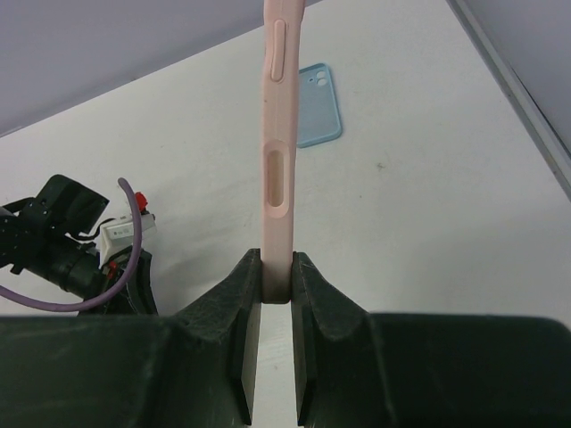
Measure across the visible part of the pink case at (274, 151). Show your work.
Physical span ≈ 1.0 cm
Edge pixels: (261, 151), (294, 151)
Apparent span = 294 − 261 = 33 px
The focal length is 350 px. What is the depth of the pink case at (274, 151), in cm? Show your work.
Distance = focal length × physical span / apparent span = 350 × 1.0 / 33 = 10.6 cm
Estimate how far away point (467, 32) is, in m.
0.52
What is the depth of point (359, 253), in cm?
43.9
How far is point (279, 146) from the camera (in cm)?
11.0
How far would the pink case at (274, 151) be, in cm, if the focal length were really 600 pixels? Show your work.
Distance = focal length × physical span / apparent span = 600 × 1.0 / 33 = 18.2 cm
